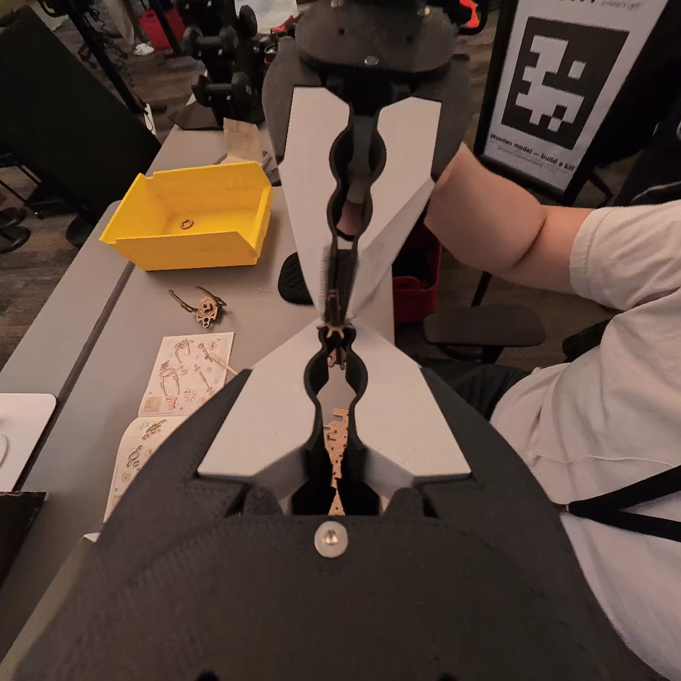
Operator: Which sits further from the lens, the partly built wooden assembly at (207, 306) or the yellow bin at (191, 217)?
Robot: yellow bin
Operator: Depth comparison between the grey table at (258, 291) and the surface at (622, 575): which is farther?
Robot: grey table at (258, 291)
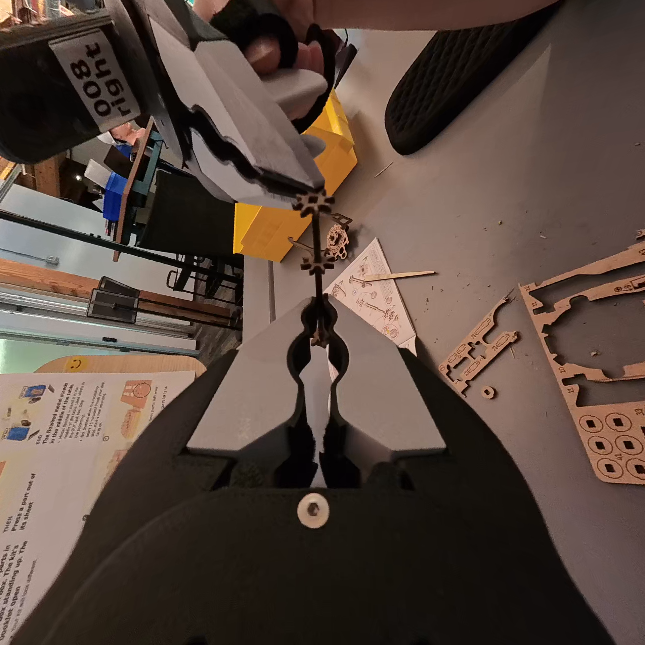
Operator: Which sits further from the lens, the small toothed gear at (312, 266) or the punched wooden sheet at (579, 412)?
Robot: punched wooden sheet
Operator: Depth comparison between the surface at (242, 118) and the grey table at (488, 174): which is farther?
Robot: grey table at (488, 174)
